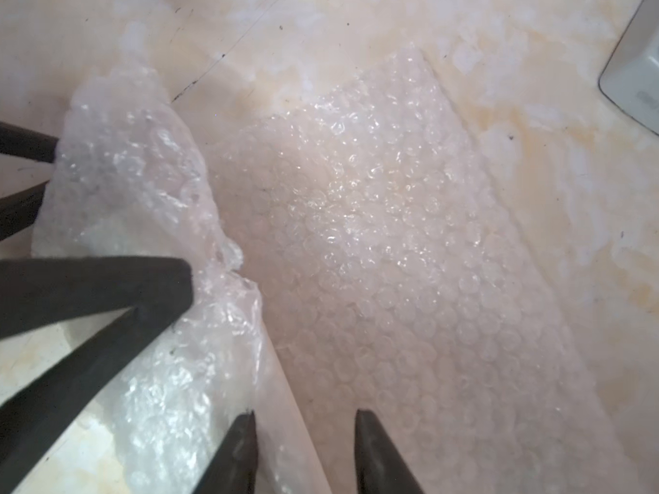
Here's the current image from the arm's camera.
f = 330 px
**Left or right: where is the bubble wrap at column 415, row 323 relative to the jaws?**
right

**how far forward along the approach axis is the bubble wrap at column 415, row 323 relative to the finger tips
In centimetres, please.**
6.7

